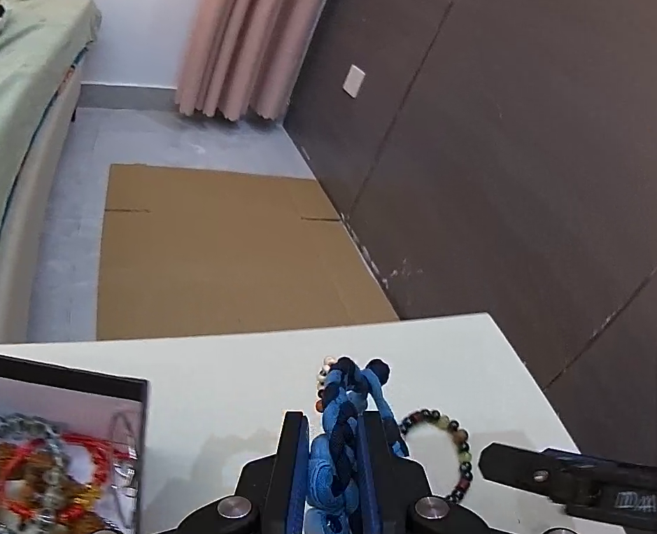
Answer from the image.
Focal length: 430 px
the point at 374,59 depth from viewpoint ... 1.160m
the point at 274,504 vs the point at 241,61 closest ... the point at 274,504
farther of the point at 350,70 and the point at 93,347 ... the point at 350,70
the point at 167,409 observed depth ... 0.208m
the point at 183,32 depth ... 1.350m
